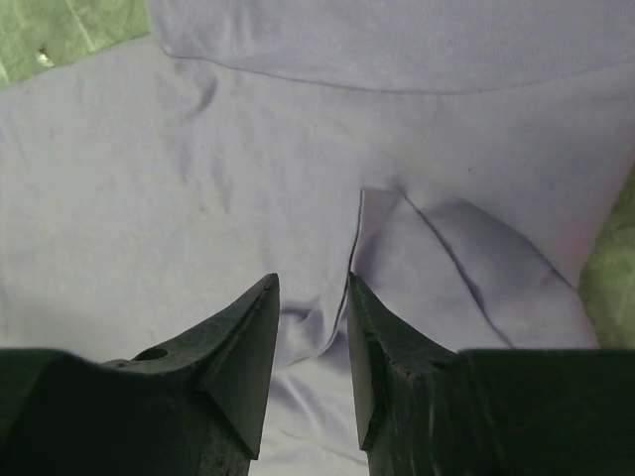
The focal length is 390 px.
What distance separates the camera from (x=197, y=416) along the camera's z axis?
0.06m

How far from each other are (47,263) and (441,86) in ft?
1.19

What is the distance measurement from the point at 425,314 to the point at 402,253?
0.03 meters

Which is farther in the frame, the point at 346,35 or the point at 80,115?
the point at 80,115

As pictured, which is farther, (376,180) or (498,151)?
(376,180)

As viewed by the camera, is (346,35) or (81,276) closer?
(346,35)

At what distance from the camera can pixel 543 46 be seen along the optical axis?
13.6cm

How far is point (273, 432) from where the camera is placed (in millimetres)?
273

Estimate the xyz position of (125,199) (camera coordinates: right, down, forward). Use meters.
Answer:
(-0.138, -0.025, 0.269)

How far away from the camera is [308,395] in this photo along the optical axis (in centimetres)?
24.7

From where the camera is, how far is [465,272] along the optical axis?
176mm

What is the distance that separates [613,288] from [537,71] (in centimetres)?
8.8

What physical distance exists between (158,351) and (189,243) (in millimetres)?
185

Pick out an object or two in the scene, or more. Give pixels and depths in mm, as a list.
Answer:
- lavender cloth [248,178]: 214 mm

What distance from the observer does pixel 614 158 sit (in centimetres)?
13.7

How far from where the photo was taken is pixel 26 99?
0.28 meters

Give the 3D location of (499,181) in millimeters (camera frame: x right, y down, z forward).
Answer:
(70, -22, 156)

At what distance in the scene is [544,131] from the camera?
144 millimetres
